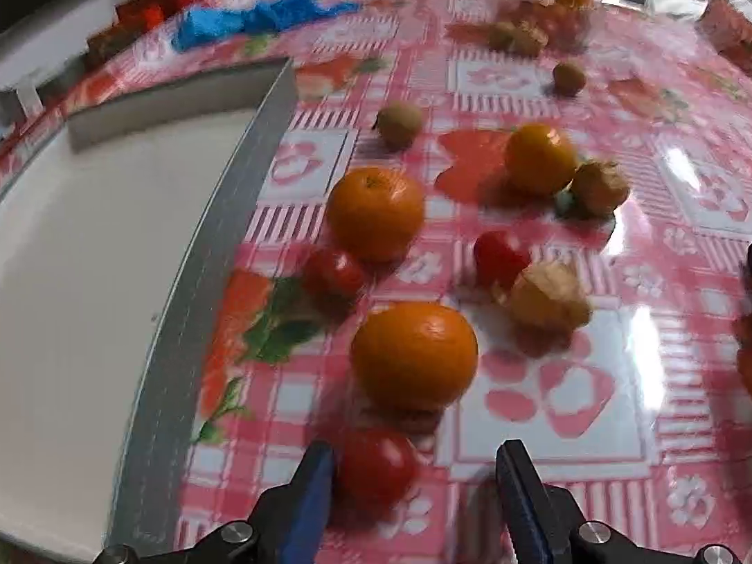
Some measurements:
Suppose the left side of the image were blacked out. Would the part of the tray at 48,393 be hidden? Answer in JSON.
=> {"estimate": "yes"}
Cutting the print down the middle and keeping only the right piece, would you still have most of the tray at 48,393? Answer in JSON.
=> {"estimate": "no"}
